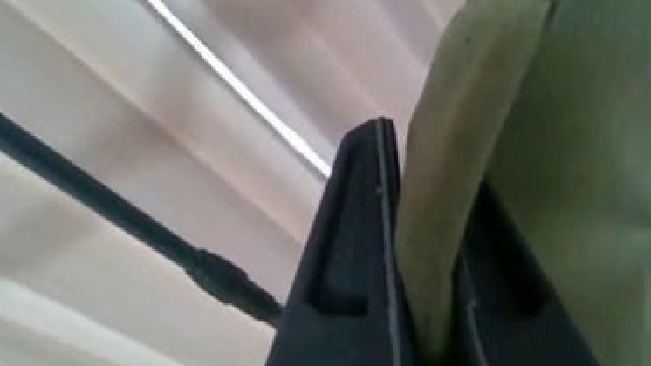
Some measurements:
In this image, pixel <51, 352> is behind pixel <163, 112> by roughly 14.9 cm.
The distance between the lens and pixel <18, 283> is 76.7 cm.
Looking through the camera, pixel <67, 98> is about 63.7 cm away.
